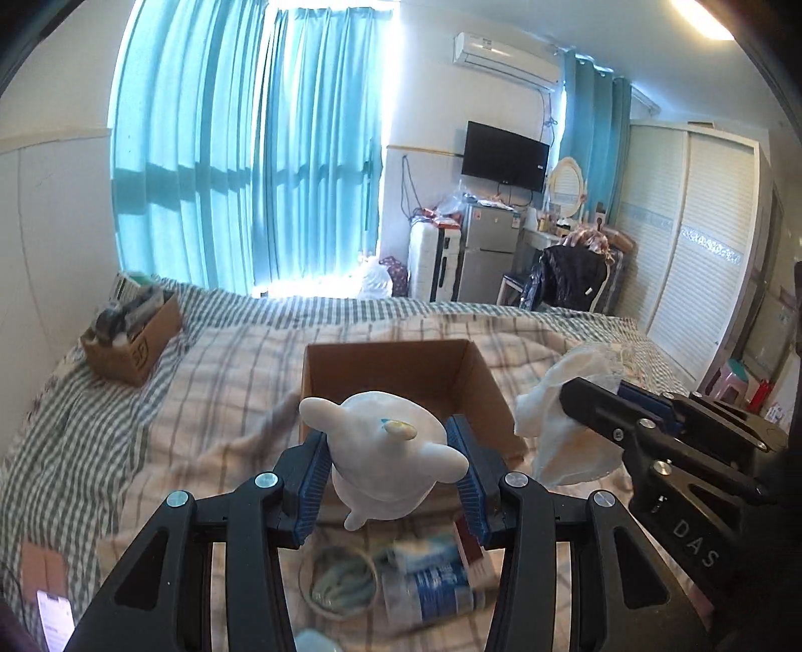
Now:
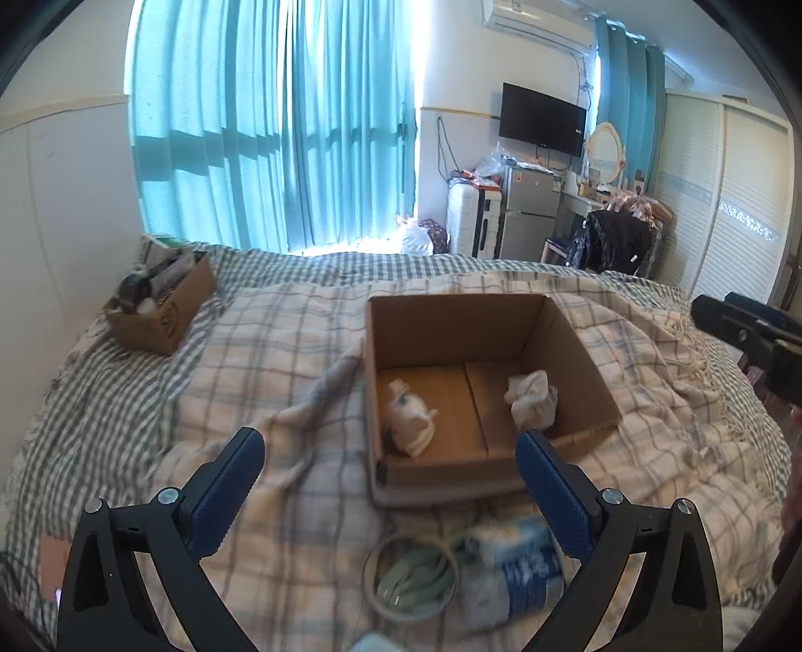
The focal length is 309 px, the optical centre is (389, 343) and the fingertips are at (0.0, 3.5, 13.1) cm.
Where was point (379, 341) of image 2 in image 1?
[315, 384]
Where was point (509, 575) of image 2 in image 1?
[419, 581]
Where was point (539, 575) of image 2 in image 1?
[447, 582]
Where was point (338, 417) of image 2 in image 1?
[282, 446]
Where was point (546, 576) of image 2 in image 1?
[454, 584]
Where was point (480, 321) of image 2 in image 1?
[408, 365]
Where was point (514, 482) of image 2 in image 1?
[433, 504]
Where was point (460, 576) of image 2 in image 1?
[380, 582]
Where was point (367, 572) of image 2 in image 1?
[302, 577]
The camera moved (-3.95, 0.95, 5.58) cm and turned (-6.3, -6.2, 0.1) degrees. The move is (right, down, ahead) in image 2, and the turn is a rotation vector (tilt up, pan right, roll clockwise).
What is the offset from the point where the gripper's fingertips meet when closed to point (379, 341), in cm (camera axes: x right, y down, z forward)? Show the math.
Match in image 1: (315, 384)
Lens distortion: small
With the camera's turn undone = (315, 384) rotated by (6.3, 6.2, -0.1) degrees = (350, 349)
Disparity in x = 350 - 379 = -29 px
Pixels from centre = 350 - 389 = -39 px
Depth = (focal length × move right - pixels from centre × move ahead) / disparity = (309 × (-3.95) - (-39) × 5.58) / (-29) = (-1220.55 - (-217.62)) / (-29) = -1002.93 / (-29) = 34.6 cm
Right of the camera = (x - centre x) × depth / focal length = (379 - 389) × 34.6 / 309 = -1.1 cm
Down from the camera = (y - centre y) × depth / focal length = (341 - 343) × 34.6 / 309 = -0.2 cm
From the fingertips = (right, down, depth) - fingertips = (-1.1, -0.2, 34.6) - (0.0, 3.5, 13.1) = (-1.1, -3.7, 21.5) cm
Is that point where the fingertips would close? no
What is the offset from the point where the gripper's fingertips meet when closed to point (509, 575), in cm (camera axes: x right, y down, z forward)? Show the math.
Match in image 1: (419, 581)
Lens distortion: too large to triangulate
Estimated depth ≈ 17.1 cm
Right of the camera ≈ 9.0 cm
Down from the camera ≈ 17.4 cm
From the fingertips = (right, down, depth) - fingertips = (9.0, 17.4, 17.1) - (0.0, 3.5, 13.1) = (9.0, 13.9, 4.0) cm
Is that point where the fingertips would close? no
